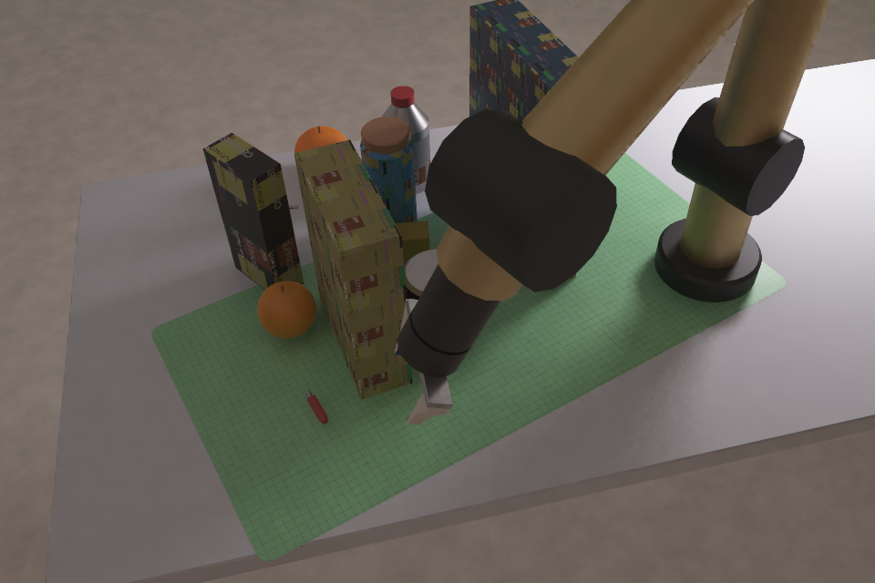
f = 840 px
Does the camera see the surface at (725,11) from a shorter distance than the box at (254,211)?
Yes.

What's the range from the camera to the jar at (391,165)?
98.9 cm.

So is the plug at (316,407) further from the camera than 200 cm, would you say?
No.

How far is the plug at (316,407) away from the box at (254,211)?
22.3 cm.

